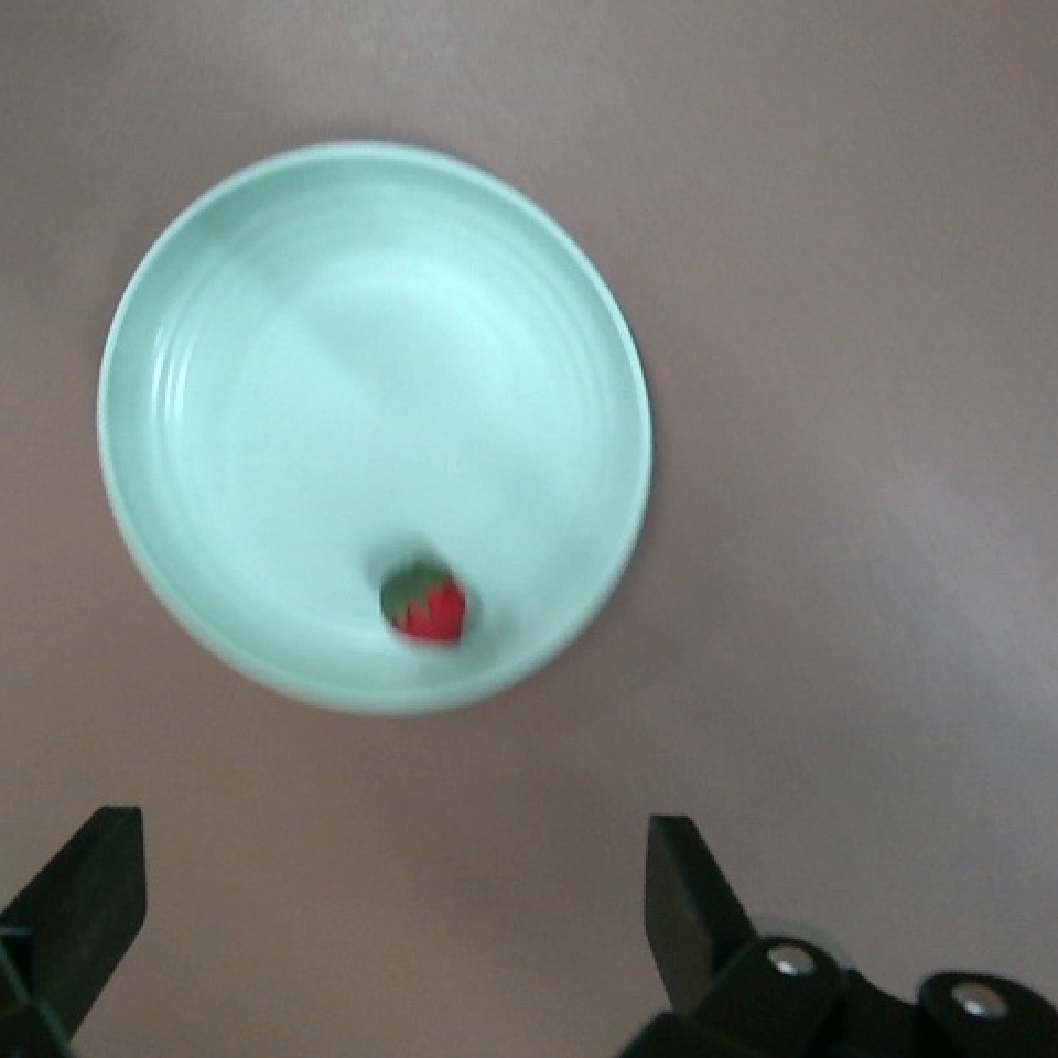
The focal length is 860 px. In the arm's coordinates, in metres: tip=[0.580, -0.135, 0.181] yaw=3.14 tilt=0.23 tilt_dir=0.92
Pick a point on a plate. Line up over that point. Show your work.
Plate: at (333, 375)
Going straight down, the gripper lands at: (484, 581)
Offset right in the image ≈ -0.055 m
Offset up in the image ≈ 0.079 m
Image right, in the arm's axes = (cos(yaw), sin(yaw)) = (cos(3.14), sin(3.14)) = (-1.000, 0.002)
Image up, in the arm's axes = (-sin(yaw), cos(yaw)) = (-0.002, -1.000)
Move = offset right × image right + offset up × image up = -0.055 × (-1.000, 0.002) + 0.079 × (-0.002, -1.000) = (0.055, -0.079) m
Target = tip + move = (0.580, -0.135) + (0.055, -0.079) = (0.635, -0.214) m
Distance to move = √(0.055² + (-0.079)²) = 0.096 m
Lined up before the move (within 0.02 m)? 0.096 ≥ 0.02, so no
